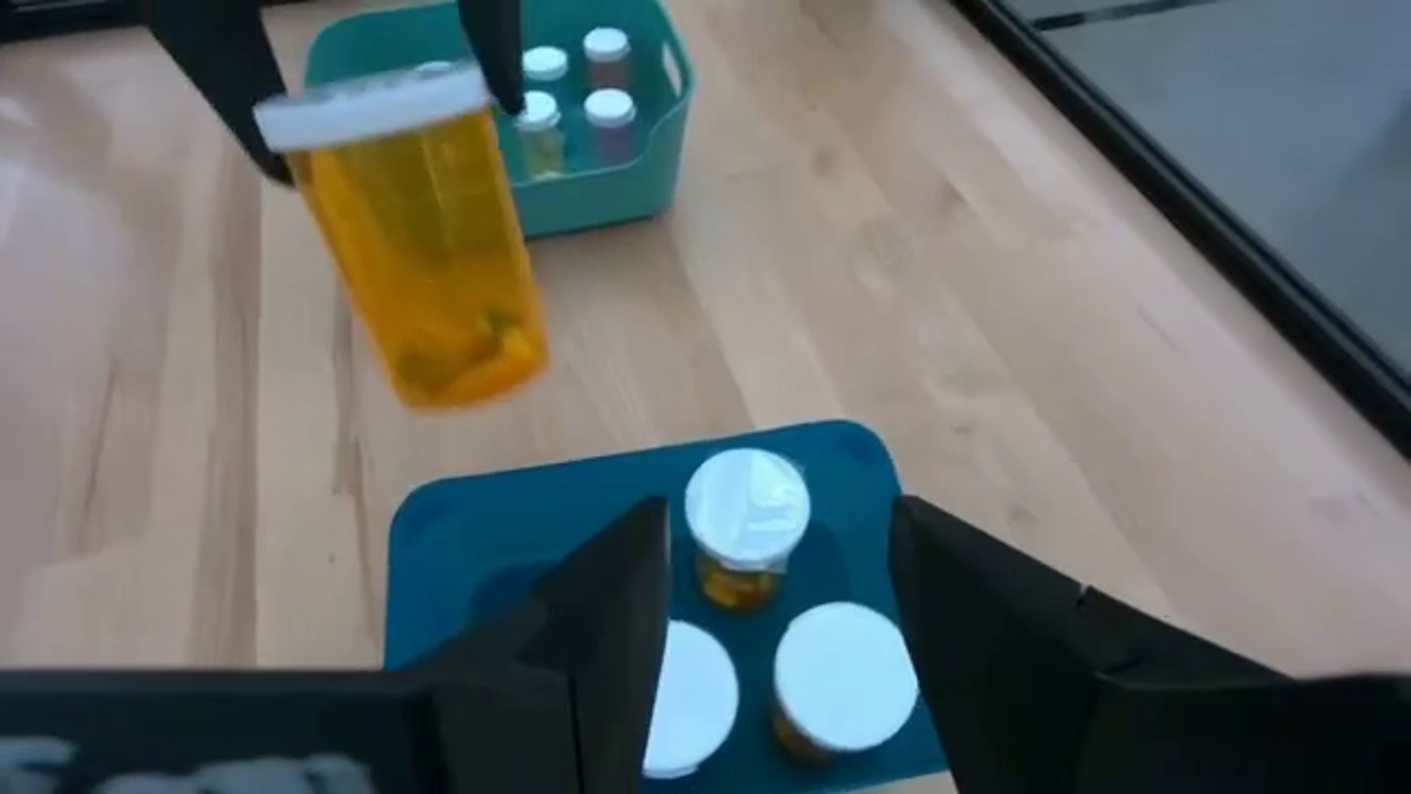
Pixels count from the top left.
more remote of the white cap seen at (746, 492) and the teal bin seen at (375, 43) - The teal bin
